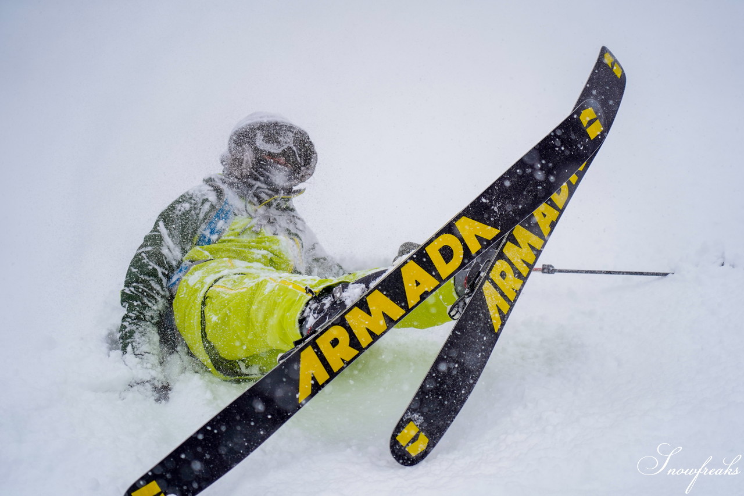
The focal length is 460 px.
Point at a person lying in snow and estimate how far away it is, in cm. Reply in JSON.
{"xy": [241, 267], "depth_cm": 122.1}
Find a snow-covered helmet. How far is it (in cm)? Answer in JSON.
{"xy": [269, 152], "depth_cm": 158.9}
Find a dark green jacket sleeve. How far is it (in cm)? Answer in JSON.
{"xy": [161, 270], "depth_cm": 133.3}
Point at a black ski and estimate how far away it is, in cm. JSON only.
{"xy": [375, 310], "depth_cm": 96.5}
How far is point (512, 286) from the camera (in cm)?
112.6
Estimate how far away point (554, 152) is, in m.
1.08
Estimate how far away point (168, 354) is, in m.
1.33
